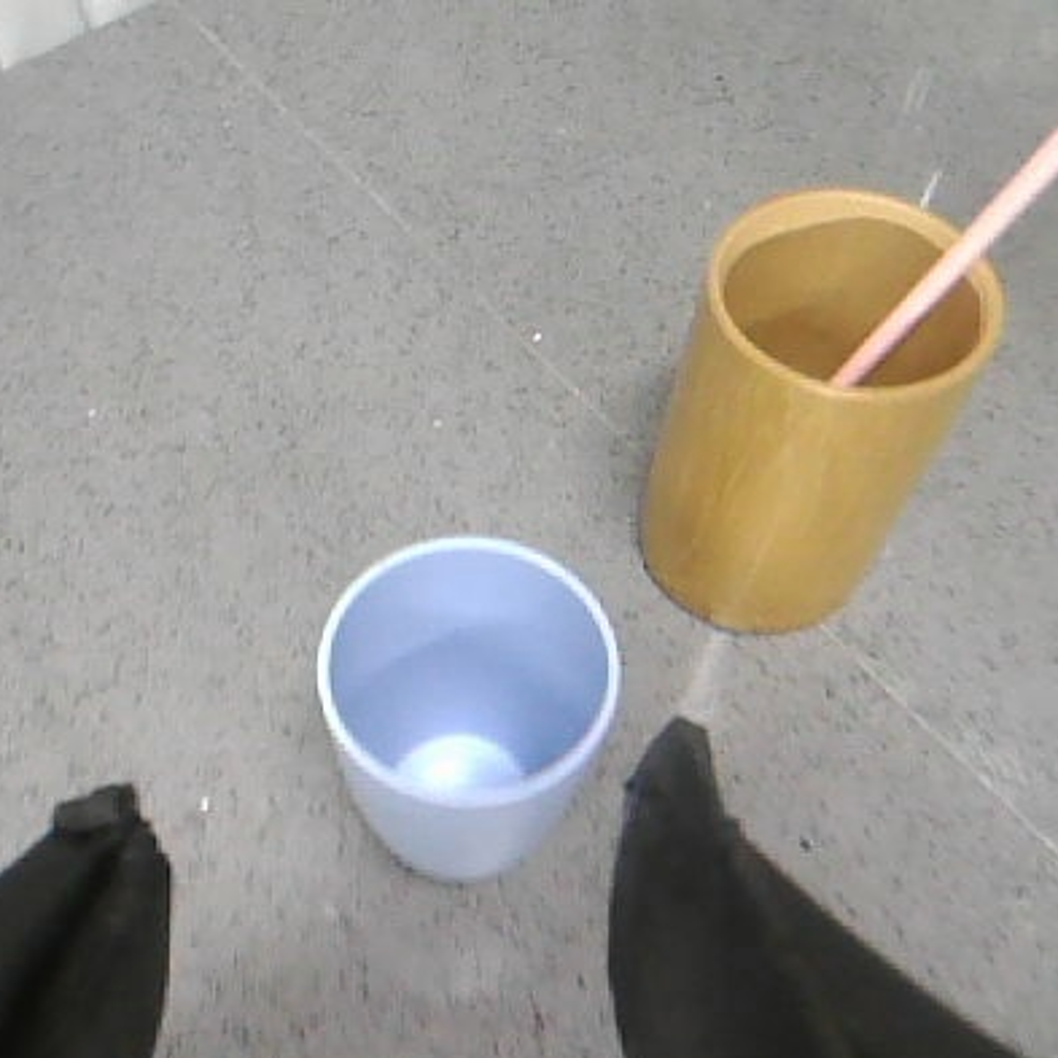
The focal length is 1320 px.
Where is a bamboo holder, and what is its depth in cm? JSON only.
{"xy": [811, 442], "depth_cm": 36.6}
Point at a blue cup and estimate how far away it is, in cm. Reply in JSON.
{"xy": [469, 706], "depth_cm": 42.2}
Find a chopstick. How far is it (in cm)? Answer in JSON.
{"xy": [1016, 187], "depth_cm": 32.5}
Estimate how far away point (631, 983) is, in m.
0.12
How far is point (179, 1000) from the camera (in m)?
0.40
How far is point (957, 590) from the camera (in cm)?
46.9
